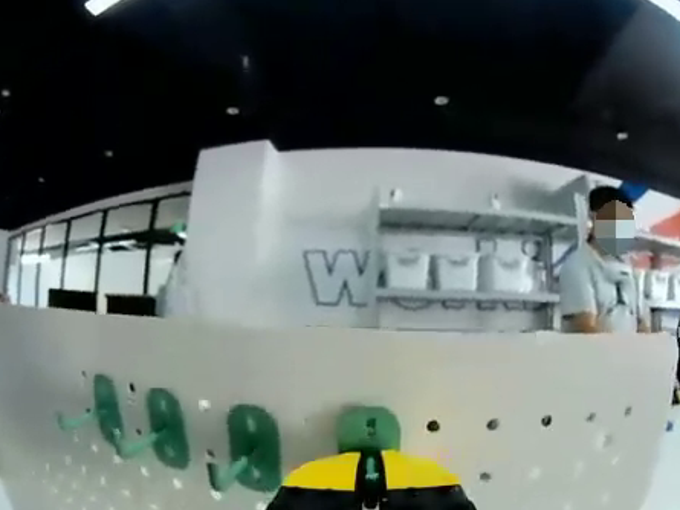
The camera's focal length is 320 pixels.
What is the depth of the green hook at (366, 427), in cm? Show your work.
True span ~ 2.5 cm
Endpoints: (336, 429), (399, 426)
Span in the image = sqrt((399 - 336)**2 + (429 - 426)**2) = 63 px
Distance = focal length * true span / span in the image = 320 * 2.5 / 63 = 12.7 cm
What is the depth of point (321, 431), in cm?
12.9
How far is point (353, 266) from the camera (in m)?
2.657
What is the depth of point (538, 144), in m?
2.283
